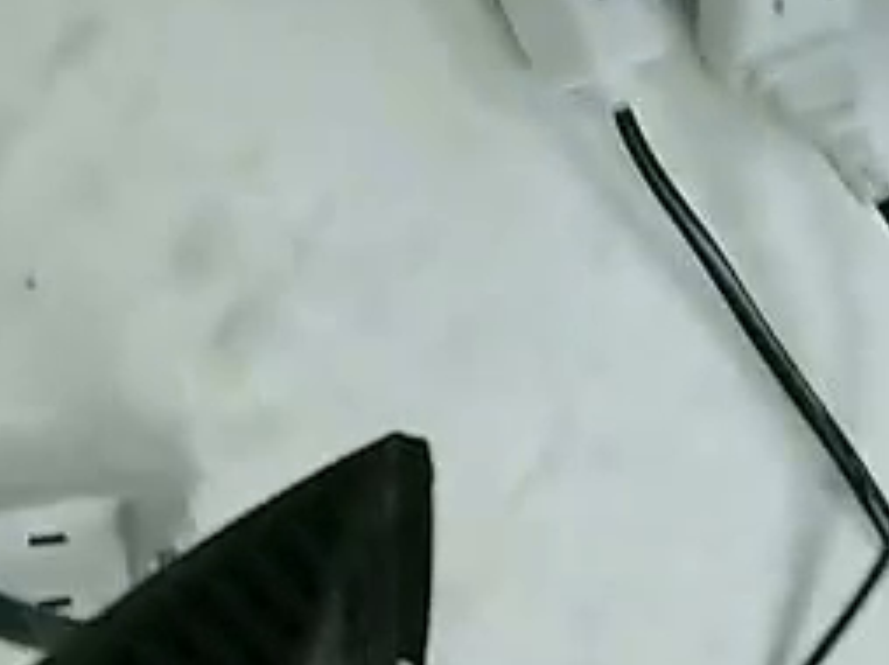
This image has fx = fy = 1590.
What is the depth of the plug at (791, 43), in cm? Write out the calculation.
True size ≈ 3.4 cm
Edge pixels: (702, 53), (855, 36)
Apparent size = √((855 - 702)² + (53 - 36)²) = 154 px
Depth = focal length × true size / apparent size = 1590 × 3.4 / 154 = 35.1 cm
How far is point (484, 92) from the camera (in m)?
0.36
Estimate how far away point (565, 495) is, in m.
0.34
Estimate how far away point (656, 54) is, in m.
0.34
